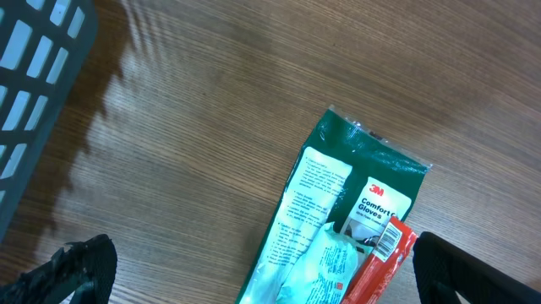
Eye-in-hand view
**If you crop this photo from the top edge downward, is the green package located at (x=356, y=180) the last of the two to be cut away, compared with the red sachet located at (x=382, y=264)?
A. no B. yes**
A

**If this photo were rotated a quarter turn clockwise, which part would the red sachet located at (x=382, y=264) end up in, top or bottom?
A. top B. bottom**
B

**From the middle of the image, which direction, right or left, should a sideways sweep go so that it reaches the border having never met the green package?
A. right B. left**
B

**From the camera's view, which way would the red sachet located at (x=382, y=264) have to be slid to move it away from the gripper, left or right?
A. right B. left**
A

